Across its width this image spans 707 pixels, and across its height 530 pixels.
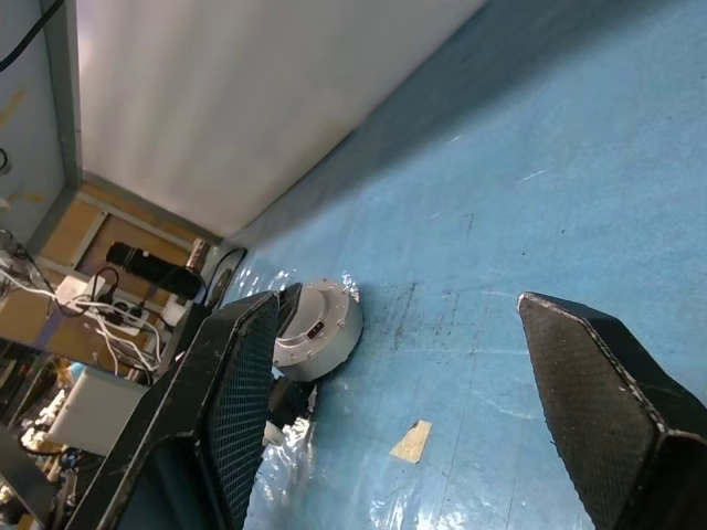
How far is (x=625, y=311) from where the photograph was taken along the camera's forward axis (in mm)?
188

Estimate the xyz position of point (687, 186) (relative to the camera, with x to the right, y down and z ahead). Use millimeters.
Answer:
(150, -35, 191)

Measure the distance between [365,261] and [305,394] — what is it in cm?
14.0

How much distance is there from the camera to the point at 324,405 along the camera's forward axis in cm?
36.8

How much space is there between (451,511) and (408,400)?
7.7 cm

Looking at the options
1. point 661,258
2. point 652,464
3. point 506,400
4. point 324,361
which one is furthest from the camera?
point 324,361

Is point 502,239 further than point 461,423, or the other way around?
point 502,239

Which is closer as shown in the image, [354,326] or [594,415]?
[594,415]

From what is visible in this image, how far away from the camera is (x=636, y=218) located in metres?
0.205

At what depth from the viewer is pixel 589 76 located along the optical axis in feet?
0.919

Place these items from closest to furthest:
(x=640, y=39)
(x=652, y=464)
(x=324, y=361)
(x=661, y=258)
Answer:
1. (x=652, y=464)
2. (x=661, y=258)
3. (x=640, y=39)
4. (x=324, y=361)

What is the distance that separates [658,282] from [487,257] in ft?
0.360

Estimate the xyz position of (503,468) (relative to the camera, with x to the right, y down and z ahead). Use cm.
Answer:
(7.1, 9.4, 20.1)

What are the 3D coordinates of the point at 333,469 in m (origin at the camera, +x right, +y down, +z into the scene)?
(-0.011, 0.147, 0.314)

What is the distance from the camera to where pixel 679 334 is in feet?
0.544

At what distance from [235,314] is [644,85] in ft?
0.867

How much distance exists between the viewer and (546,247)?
244mm

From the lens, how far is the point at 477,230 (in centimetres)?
30.4

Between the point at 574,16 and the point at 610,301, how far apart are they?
0.810 feet

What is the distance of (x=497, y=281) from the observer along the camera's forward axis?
26.5cm

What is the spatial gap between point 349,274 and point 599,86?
269mm

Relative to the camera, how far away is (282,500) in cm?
35.1

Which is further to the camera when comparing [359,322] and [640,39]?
[359,322]
